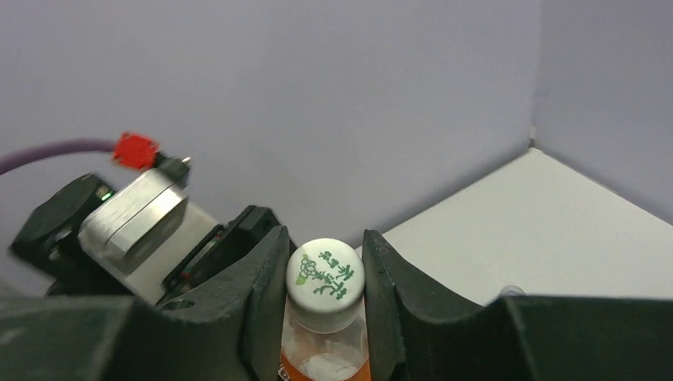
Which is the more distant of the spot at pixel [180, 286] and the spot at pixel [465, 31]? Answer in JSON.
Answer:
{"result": "spot at pixel [465, 31]"}
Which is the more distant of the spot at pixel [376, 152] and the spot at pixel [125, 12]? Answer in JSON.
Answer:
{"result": "spot at pixel [376, 152]"}
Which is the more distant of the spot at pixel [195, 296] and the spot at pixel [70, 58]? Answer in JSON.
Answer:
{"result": "spot at pixel [70, 58]"}
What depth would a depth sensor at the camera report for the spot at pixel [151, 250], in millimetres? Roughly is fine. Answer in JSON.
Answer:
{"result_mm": 184}
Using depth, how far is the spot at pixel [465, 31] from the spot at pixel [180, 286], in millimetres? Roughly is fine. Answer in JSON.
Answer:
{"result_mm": 632}
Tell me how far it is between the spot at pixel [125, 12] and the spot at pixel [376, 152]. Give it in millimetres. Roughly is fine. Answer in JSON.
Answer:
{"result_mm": 448}
